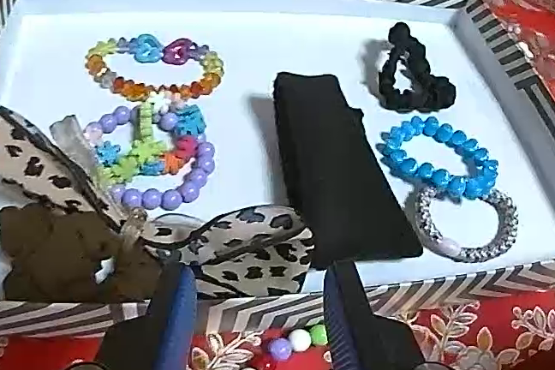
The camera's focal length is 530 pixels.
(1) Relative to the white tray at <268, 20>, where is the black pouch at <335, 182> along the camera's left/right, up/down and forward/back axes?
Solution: right by 1.1 inches / down by 3.9 inches / back by 4.9 inches
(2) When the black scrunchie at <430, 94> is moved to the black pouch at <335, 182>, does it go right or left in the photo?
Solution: left
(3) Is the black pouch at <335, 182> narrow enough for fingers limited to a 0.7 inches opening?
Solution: no
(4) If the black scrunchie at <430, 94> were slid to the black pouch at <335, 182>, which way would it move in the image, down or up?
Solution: down
